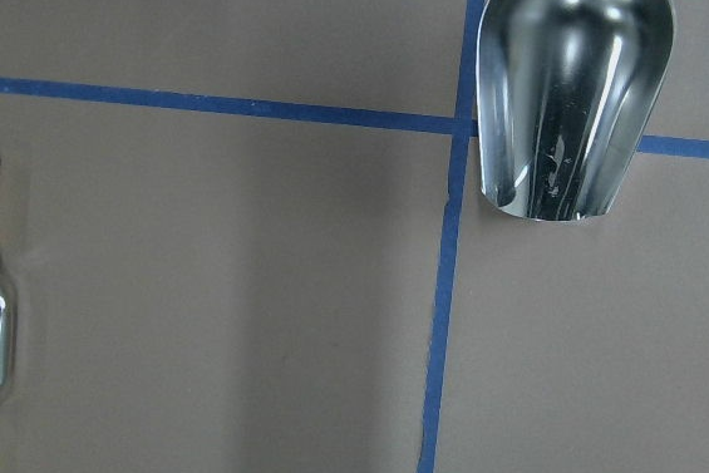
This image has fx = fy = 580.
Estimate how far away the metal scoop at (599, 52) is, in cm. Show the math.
Actual size ≈ 9.6 cm
Endpoints: (477, 52), (670, 52)
Size in pixels = 670 - 477 = 193 px
Depth = focal length × actual size / size in pixels = 580 × 9.6 / 193 = 28.8 cm
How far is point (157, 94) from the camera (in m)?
0.357
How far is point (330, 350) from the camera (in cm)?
35.4
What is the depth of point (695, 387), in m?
0.334
